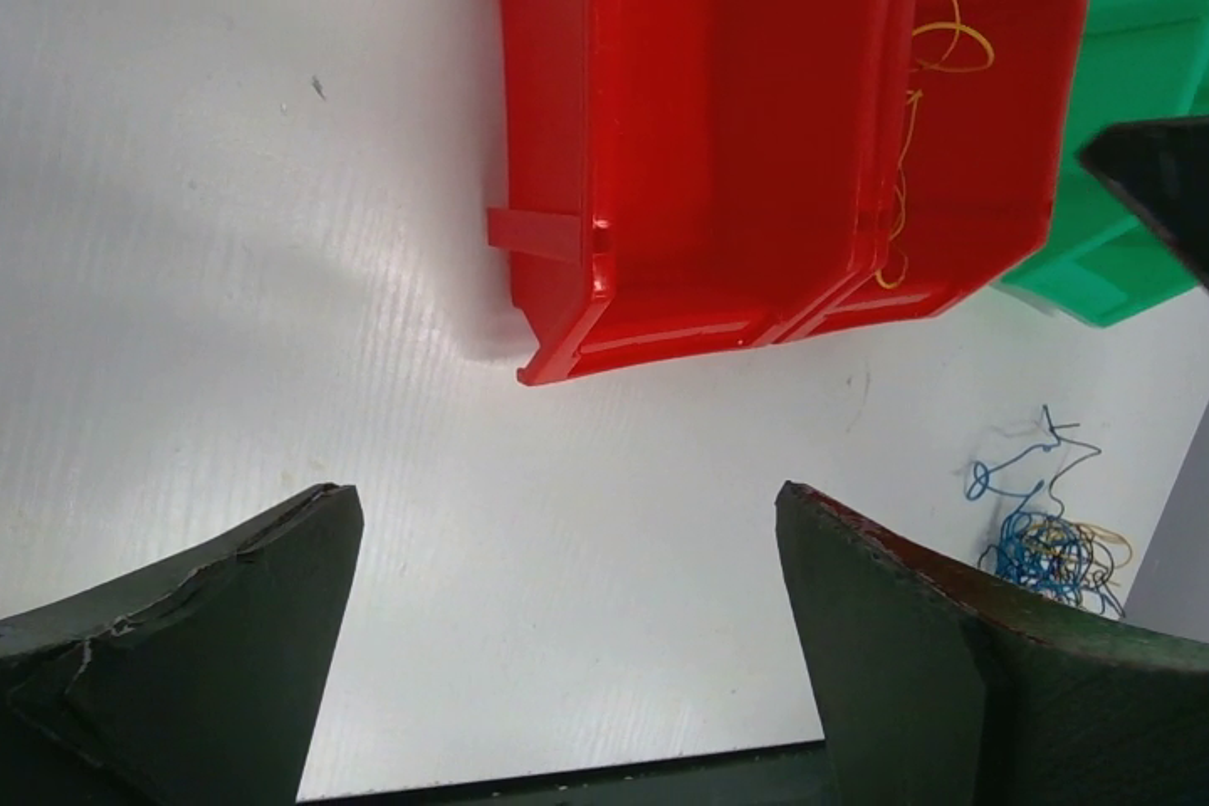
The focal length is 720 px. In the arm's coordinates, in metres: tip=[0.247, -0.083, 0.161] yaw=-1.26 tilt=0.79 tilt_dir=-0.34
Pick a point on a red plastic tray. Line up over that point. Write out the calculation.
Red plastic tray: at (707, 109)
Going straight down, the gripper lands at: (363, 374)
Offset right in the image: about 0.153 m
Offset up in the image: about 0.102 m
Image right, in the arm's axes = (cos(yaw), sin(yaw)) = (cos(-1.26), sin(-1.26)) = (0.306, -0.952)
Image up, in the arm's axes = (-sin(yaw), cos(yaw)) = (0.952, 0.306)
Move = offset right * image right + offset up * image up = 0.153 * (0.306, -0.952) + 0.102 * (0.952, 0.306) = (0.144, -0.114) m
New position = tip + move = (0.247, -0.083) + (0.144, -0.114) = (0.391, -0.197) m
Distance to move = sqrt(0.144^2 + (-0.114)^2) = 0.184 m
Lined up already (within 0.02 m)? 0.184 >= 0.02, so no
